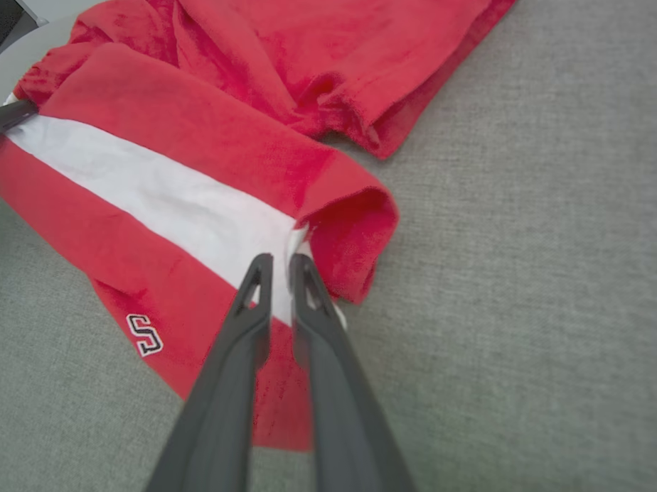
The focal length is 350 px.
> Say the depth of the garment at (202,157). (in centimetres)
15.5 cm
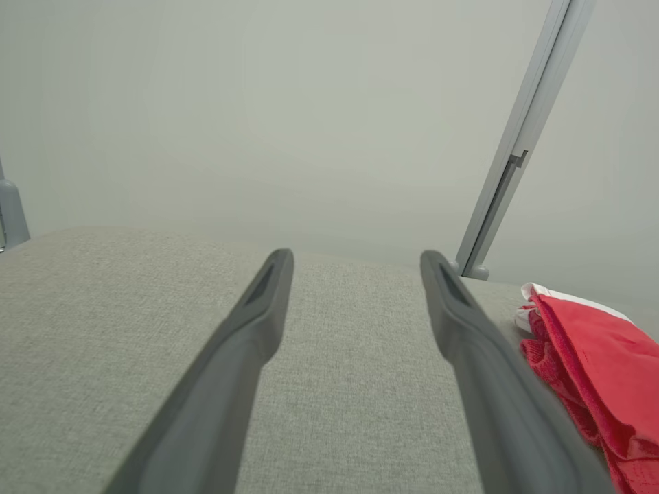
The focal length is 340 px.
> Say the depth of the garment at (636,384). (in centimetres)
22.5 cm
